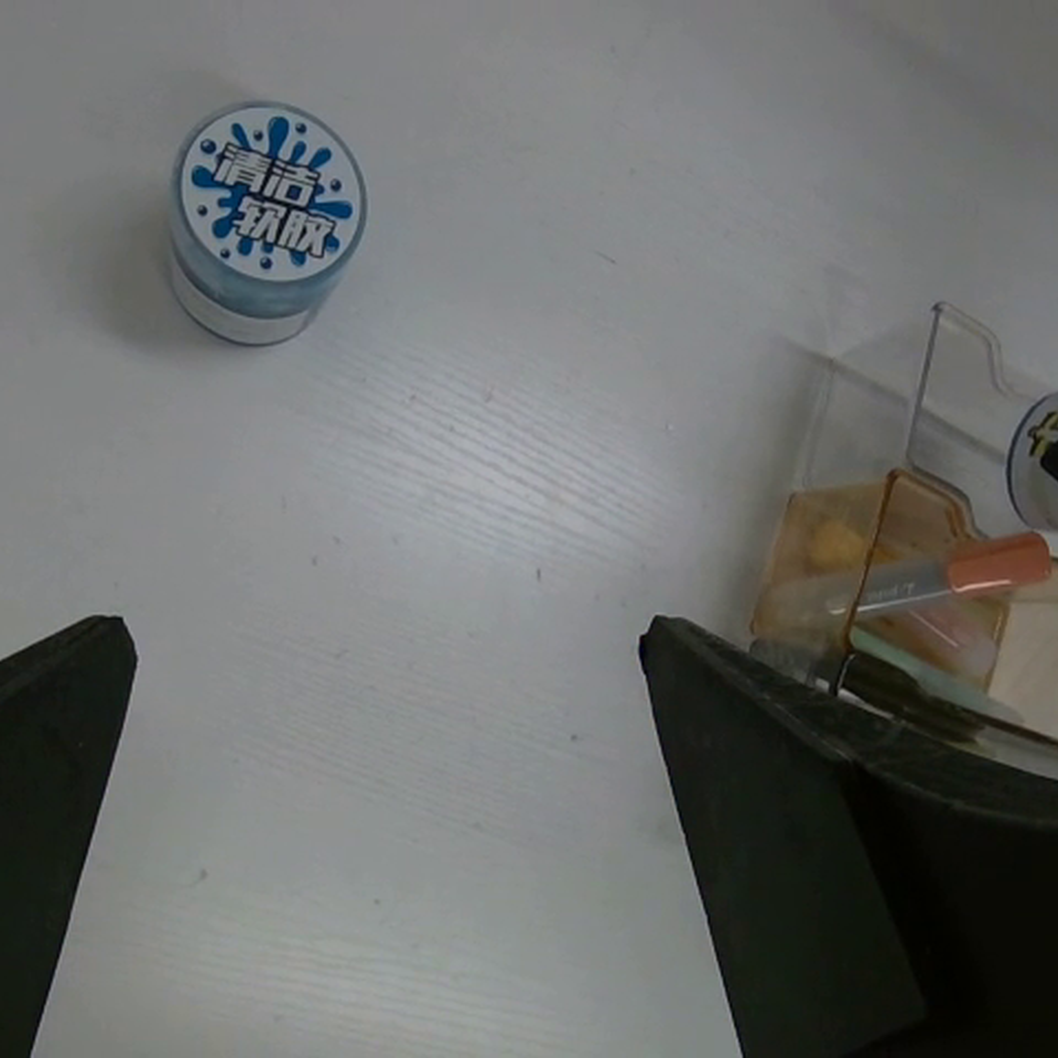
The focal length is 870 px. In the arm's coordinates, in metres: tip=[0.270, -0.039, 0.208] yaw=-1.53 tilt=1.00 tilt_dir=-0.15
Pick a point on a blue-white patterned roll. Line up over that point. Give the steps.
Blue-white patterned roll: at (270, 186)
Where the gripper would land: (262, 624)
Error right in the picture ~ -0.007 m
Error up in the picture ~ 0.142 m
Picture right, in the arm's axes = (cos(yaw), sin(yaw)) = (cos(-1.53), sin(-1.53)) = (0.041, -0.999)
Picture up, in the arm's axes = (-sin(yaw), cos(yaw)) = (0.999, 0.041)
Move = error right * picture right + error up * picture up = -0.007 * (0.041, -0.999) + 0.142 * (0.999, 0.041) = (0.142, 0.013) m
Target = tip + move = (0.270, -0.039) + (0.142, 0.013) = (0.412, -0.026) m
Length of the move = sqrt(0.142**2 + 0.013**2) = 0.143 m
Lined up already (within 0.02 m)? 0.143 >= 0.02, so no
